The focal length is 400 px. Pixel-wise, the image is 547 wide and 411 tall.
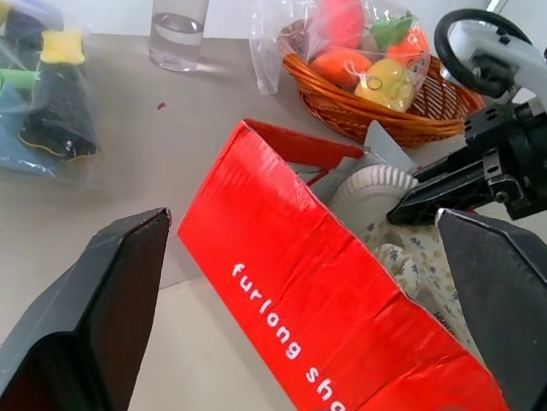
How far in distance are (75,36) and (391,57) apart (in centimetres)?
33.4

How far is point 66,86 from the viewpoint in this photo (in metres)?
0.319

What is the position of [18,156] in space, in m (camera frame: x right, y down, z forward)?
(-0.187, -0.036, 0.290)

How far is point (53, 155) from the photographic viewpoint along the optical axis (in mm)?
299

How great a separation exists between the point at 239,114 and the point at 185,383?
0.305m

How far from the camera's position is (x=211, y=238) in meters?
0.251

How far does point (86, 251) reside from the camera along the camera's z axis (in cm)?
7.4

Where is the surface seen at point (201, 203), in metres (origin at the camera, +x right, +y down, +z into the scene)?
(-0.046, -0.001, 0.254)

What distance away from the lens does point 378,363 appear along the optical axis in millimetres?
178

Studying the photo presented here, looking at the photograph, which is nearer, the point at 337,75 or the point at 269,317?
the point at 269,317

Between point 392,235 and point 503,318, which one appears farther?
point 392,235

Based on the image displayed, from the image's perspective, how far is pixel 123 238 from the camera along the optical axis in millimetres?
77

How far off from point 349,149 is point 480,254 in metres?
0.227

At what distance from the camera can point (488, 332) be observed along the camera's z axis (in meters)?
0.082

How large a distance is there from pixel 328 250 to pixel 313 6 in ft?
1.182

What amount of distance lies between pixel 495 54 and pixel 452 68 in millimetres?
19

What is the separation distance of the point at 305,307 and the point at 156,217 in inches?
5.20

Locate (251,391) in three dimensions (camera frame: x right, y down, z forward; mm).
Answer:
(-13, 108, 232)

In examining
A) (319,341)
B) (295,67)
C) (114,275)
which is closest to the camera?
(114,275)

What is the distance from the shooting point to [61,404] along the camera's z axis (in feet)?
0.204

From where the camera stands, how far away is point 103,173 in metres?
0.326

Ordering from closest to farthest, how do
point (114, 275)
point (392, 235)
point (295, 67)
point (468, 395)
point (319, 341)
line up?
point (114, 275) → point (468, 395) → point (319, 341) → point (392, 235) → point (295, 67)

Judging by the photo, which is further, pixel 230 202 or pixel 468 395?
pixel 230 202
